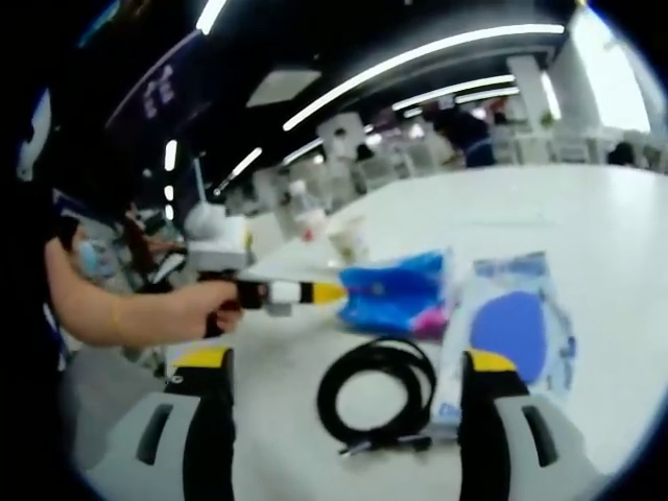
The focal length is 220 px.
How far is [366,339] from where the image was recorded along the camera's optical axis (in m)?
0.23

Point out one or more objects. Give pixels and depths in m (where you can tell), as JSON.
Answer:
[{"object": "blue plastic packet", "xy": [397, 291], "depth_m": 0.236}, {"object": "tabletop", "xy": [585, 219]}, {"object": "cup", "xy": [348, 240], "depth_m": 0.346}, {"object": "black cable", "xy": [377, 391]}]

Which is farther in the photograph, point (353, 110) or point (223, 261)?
point (353, 110)

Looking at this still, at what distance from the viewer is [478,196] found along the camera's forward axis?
0.50 metres

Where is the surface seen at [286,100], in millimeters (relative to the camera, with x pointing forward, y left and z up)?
(2911, 935, 2516)

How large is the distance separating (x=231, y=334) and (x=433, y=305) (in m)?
0.32

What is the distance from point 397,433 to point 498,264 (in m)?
0.21

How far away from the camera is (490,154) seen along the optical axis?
2.02 metres

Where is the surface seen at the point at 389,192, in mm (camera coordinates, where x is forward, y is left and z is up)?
(910, -197, 265)

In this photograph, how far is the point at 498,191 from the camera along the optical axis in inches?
18.88

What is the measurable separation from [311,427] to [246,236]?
206 mm

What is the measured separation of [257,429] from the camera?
155mm

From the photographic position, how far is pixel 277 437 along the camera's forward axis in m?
0.14

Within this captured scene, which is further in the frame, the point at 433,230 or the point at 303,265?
the point at 303,265

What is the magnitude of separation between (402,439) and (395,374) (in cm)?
7.2

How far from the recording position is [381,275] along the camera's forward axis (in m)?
0.24

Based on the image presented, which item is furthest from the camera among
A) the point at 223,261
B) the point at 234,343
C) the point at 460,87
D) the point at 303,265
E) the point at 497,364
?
the point at 460,87

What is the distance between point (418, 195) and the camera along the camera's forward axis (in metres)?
0.71
